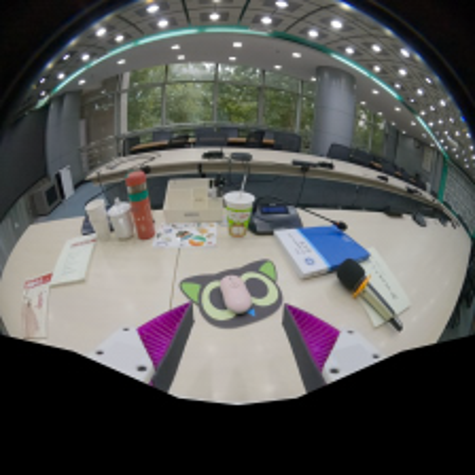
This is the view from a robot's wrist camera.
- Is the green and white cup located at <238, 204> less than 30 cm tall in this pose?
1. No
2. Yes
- 2
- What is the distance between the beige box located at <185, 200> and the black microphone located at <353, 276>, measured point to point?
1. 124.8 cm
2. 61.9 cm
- 2
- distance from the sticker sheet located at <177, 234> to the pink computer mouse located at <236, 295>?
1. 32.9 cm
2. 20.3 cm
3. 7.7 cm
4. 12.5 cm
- 1
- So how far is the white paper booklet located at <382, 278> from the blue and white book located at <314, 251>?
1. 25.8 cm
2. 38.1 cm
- 1
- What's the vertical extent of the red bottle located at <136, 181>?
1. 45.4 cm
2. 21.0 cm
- 2
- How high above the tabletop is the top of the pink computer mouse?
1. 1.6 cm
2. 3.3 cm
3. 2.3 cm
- 2
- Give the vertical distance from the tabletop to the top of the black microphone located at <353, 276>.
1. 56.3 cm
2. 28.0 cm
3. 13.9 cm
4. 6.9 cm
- 4
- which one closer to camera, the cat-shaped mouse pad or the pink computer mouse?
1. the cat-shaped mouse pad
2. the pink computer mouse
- 2
